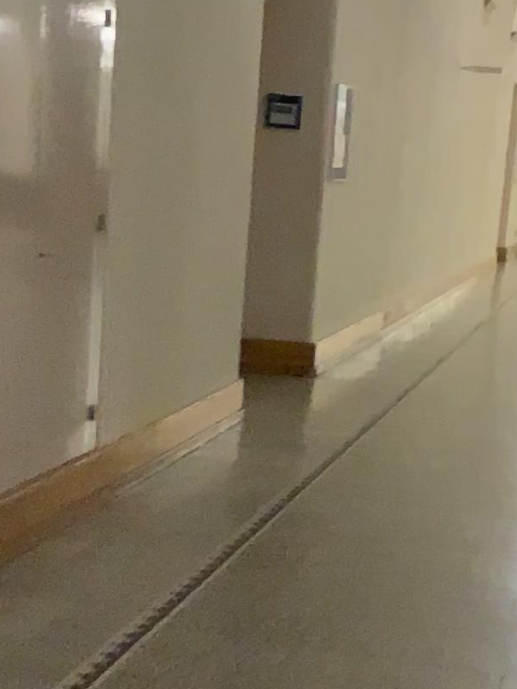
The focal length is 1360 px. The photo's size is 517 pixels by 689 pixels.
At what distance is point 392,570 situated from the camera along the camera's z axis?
4530 millimetres

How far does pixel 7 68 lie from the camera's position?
13.9ft

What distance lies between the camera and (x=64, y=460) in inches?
196

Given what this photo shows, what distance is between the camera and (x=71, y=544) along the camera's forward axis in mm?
4676

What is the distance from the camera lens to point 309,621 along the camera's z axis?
4003 mm

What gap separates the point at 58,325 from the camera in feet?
15.8
